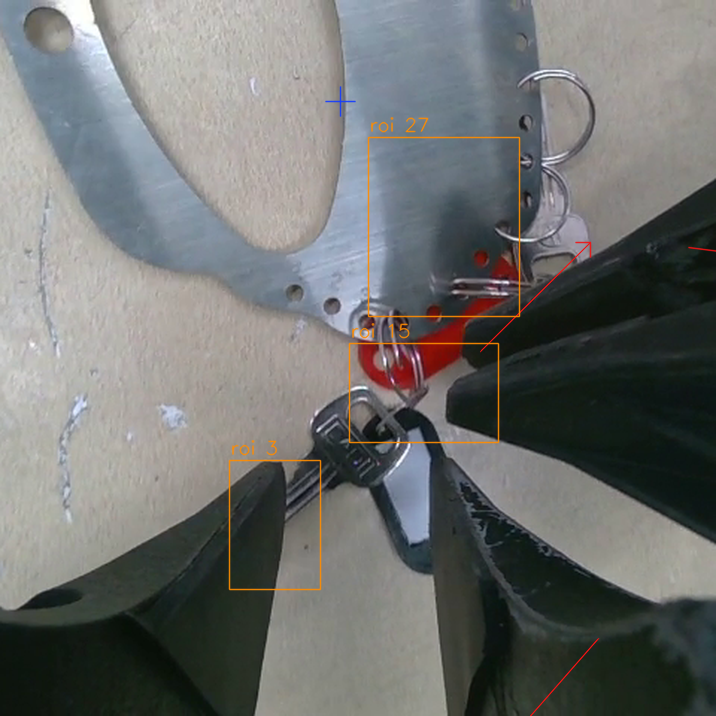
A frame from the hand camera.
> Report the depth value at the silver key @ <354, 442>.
0.165 m
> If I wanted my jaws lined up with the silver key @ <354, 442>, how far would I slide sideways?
0.002 m left
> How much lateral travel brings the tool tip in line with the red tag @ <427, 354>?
0.017 m right
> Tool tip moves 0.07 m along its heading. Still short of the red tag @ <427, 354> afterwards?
no
